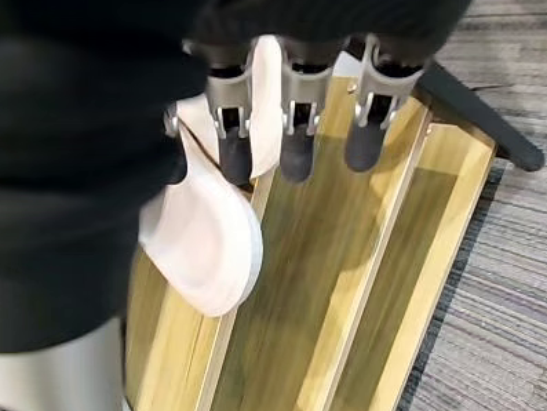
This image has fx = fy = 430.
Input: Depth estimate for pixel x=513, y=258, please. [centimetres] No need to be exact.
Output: The camera is 58 centimetres from pixel x=513, y=258.
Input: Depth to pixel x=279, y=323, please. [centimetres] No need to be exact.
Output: Maybe 47 centimetres.
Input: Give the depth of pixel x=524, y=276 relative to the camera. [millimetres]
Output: I'd estimate 569 millimetres.
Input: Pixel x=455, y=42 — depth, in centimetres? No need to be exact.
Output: Somewhere near 68 centimetres.
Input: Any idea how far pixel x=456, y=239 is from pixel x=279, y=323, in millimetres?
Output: About 240 millimetres apart.
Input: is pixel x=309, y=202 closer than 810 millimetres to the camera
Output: Yes
